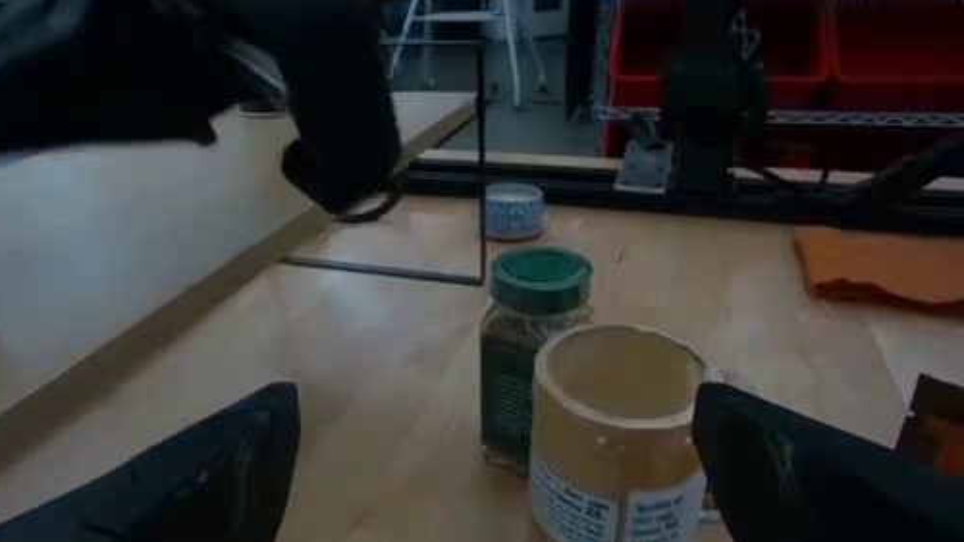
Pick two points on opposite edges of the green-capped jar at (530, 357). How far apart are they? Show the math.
True size ≈ 11.4 cm
Endpoints: (512, 468), (549, 247)
Size in the image = √((549 − 512)² + (468 − 247)²) = 224 px
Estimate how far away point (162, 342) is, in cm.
18.1
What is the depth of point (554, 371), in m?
0.210
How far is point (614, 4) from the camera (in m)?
1.828
